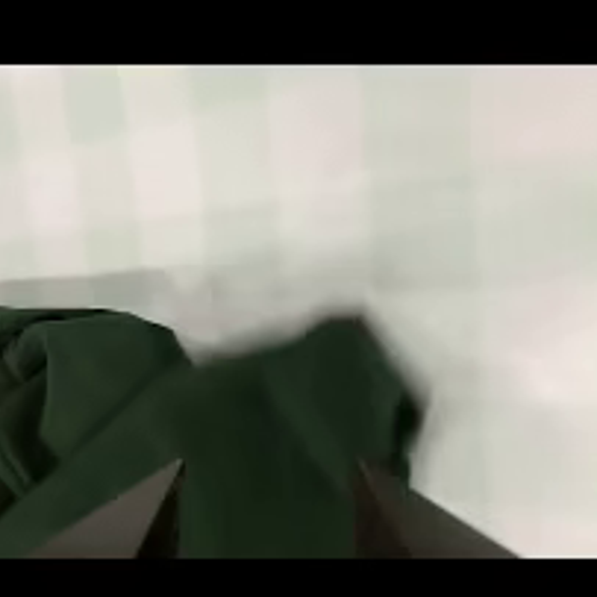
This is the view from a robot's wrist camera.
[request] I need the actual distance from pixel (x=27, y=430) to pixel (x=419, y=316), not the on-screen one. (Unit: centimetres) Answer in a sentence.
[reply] distance from pixel (x=27, y=430) to pixel (x=419, y=316) is roughly 20.0cm
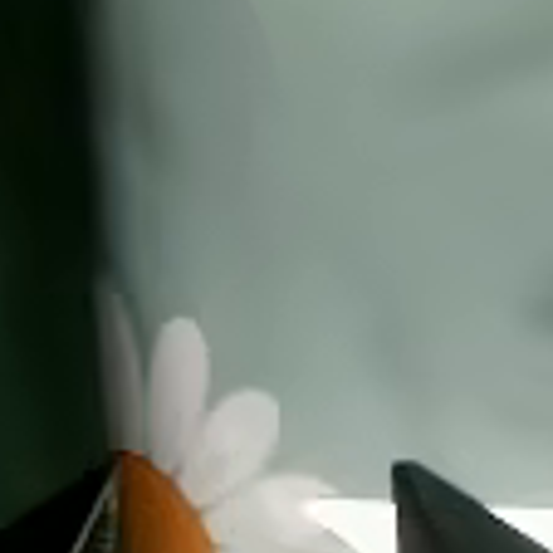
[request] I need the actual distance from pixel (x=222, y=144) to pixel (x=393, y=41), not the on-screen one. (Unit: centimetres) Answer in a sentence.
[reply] distance from pixel (x=222, y=144) to pixel (x=393, y=41) is roughly 4.2cm
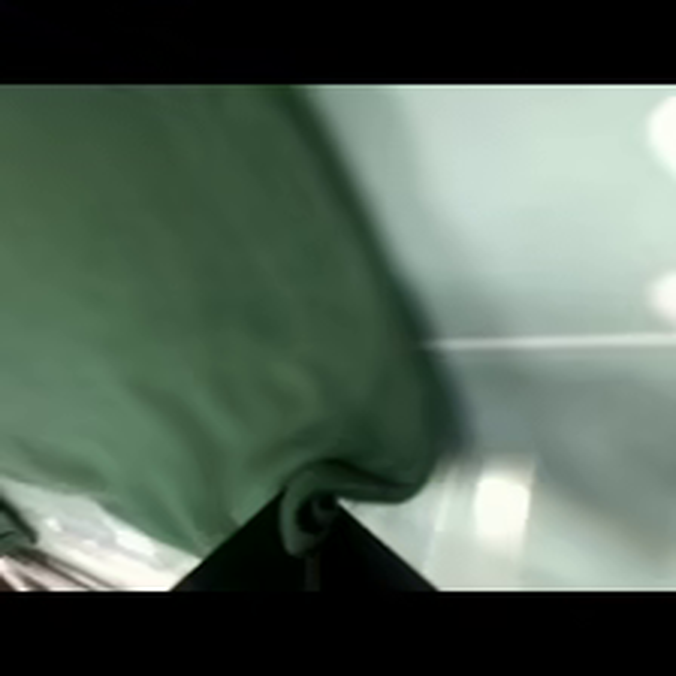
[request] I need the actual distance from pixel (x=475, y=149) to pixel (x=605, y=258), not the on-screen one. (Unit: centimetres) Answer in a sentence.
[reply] distance from pixel (x=475, y=149) to pixel (x=605, y=258) is roughly 2.6cm
